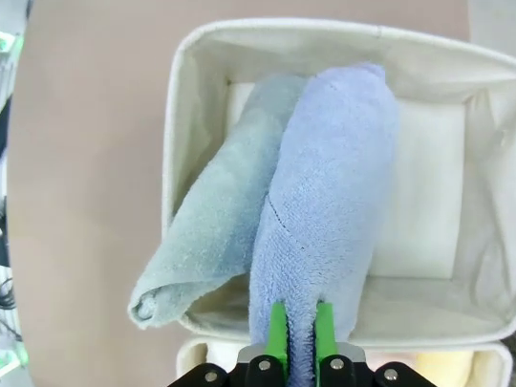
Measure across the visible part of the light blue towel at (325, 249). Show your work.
Real span ≈ 5.6 cm
Edge pixels: (258, 232), (369, 261)
Span in pixels = √((369 − 258)² + (261 − 232)²) = 115 px
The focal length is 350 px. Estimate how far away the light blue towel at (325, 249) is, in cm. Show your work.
Distance from the camera = focal length × real span ÷ span in pixels = 350 × 5.6 ÷ 115 = 17.0 cm
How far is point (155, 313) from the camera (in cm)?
16.1
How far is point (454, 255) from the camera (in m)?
0.354
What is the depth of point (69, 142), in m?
0.352
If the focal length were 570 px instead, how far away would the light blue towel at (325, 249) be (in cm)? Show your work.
Distance from the camera = focal length × real span ÷ span in pixels = 570 × 5.6 ÷ 115 = 27.8 cm
